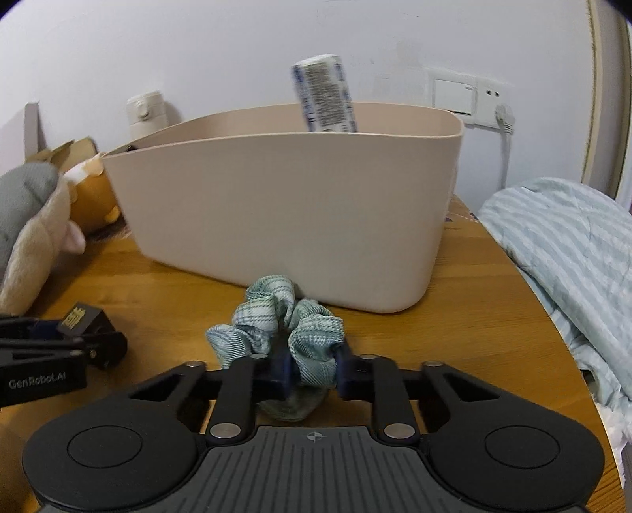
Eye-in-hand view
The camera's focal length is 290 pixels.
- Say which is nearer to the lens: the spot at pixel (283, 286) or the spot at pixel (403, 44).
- The spot at pixel (283, 286).
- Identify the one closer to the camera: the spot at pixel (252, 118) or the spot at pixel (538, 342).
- The spot at pixel (538, 342).
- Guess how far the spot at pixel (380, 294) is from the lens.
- 17.8 centimetres.
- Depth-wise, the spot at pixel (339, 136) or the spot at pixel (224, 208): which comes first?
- The spot at pixel (339, 136).
